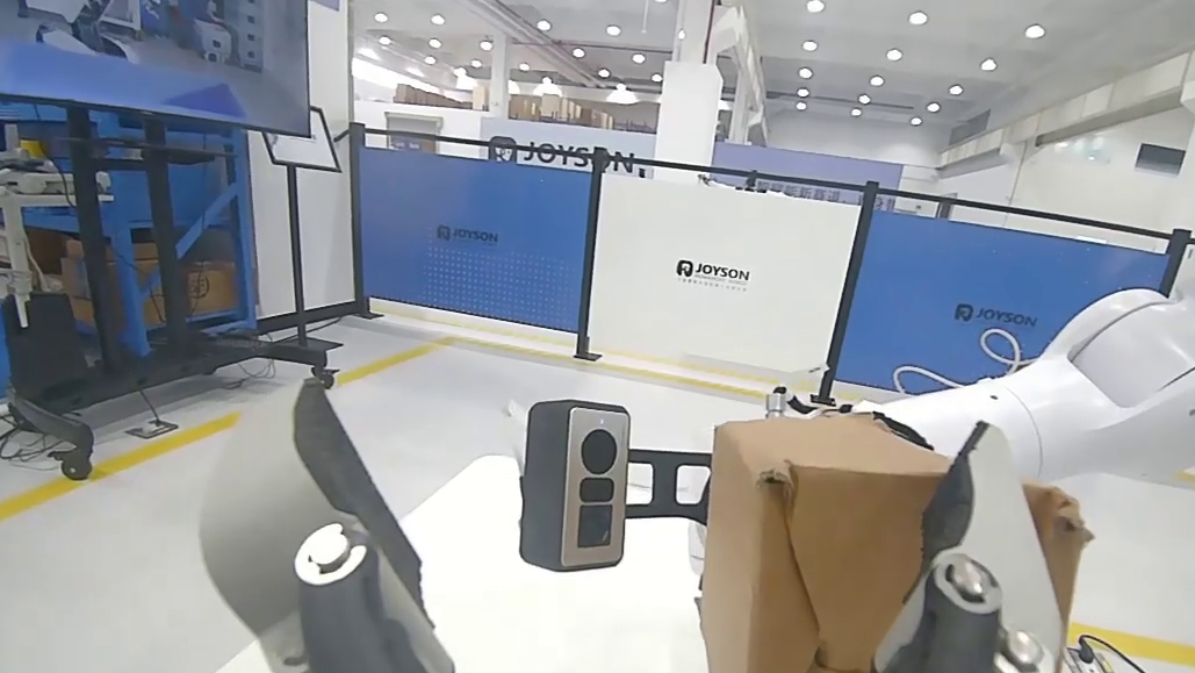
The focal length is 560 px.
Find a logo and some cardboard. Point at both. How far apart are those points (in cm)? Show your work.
Logo: pixel (963, 310), depth ~ 272.6 cm
Cardboard: pixel (813, 507), depth ~ 13.1 cm
Offset across the image ~ 156.6 cm
Depth offset = 272.6 - 13.1 = 259.5 cm
Straight-line distance = sqrt(offset across the image**2 + depth offset**2) = sqrt(156.6**2 + 259.5**2) = 303.1 cm
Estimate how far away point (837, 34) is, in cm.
590.2
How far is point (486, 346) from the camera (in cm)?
330.4
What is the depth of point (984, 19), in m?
5.278
